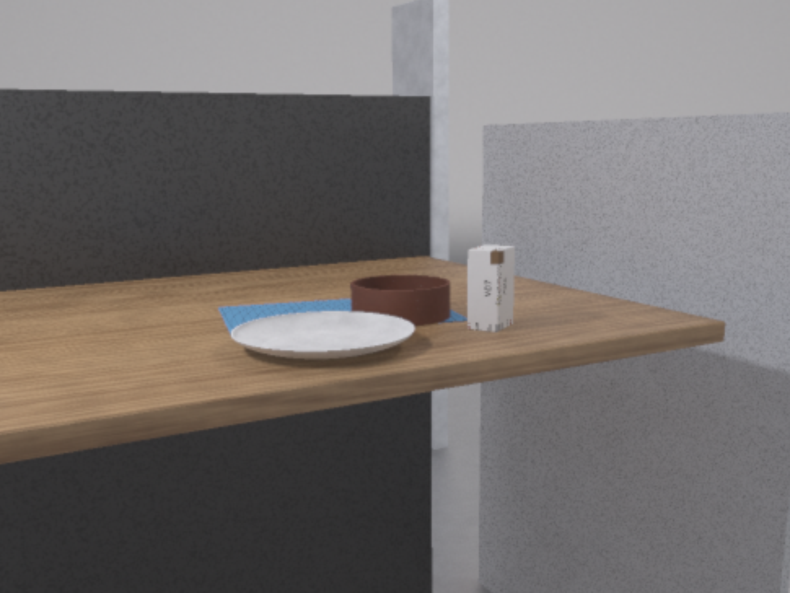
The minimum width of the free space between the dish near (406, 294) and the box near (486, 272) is 0.05 metres.
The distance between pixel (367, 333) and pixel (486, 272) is 0.17 metres.
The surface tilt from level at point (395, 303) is 90 degrees.
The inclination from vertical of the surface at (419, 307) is 0 degrees.
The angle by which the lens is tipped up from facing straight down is 80 degrees.
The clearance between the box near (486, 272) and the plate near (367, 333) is 0.09 metres.
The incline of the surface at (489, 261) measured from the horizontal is 90 degrees.
